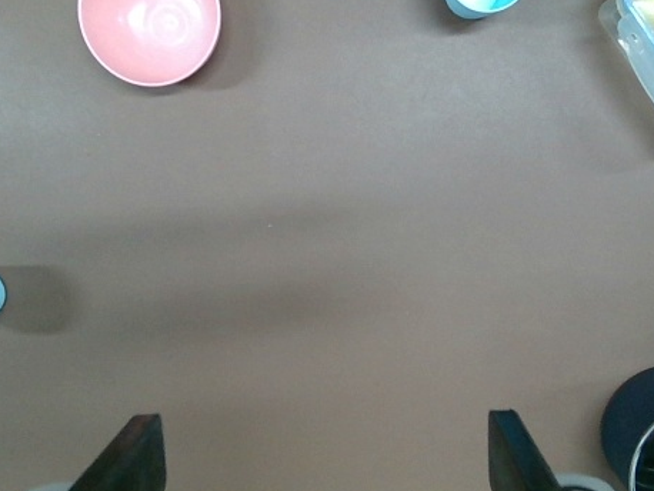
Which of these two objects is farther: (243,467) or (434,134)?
(243,467)

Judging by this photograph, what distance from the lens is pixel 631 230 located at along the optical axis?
1.866ft

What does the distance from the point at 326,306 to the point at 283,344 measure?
6.6 centimetres

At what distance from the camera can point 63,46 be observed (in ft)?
1.902

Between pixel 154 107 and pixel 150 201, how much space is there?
0.100 m

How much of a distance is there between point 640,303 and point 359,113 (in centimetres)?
36.9

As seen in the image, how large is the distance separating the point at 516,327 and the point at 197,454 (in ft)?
1.291

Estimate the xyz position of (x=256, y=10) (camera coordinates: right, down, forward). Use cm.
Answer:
(-7.2, -23.9, 55.6)

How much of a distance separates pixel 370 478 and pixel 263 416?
0.145m

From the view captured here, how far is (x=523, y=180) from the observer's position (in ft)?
1.863

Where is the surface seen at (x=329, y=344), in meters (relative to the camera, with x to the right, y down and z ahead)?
(0.003, 0.110, 0.622)

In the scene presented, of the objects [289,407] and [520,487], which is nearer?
[520,487]

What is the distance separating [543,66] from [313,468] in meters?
0.514

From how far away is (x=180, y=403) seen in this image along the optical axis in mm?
652

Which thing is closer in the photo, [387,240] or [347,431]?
[387,240]

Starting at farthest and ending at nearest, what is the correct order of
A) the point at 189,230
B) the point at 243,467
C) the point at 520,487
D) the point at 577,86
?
the point at 243,467 > the point at 189,230 > the point at 577,86 > the point at 520,487

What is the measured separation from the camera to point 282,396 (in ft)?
2.098

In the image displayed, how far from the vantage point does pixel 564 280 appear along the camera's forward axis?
23.06 inches

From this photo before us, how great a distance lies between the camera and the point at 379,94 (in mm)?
563

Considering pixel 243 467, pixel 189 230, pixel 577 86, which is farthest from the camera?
pixel 243 467

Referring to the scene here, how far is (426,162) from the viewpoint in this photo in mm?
572

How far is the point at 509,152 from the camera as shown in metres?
0.563

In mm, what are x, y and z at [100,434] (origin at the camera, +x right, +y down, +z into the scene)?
(-261, 219, 668)
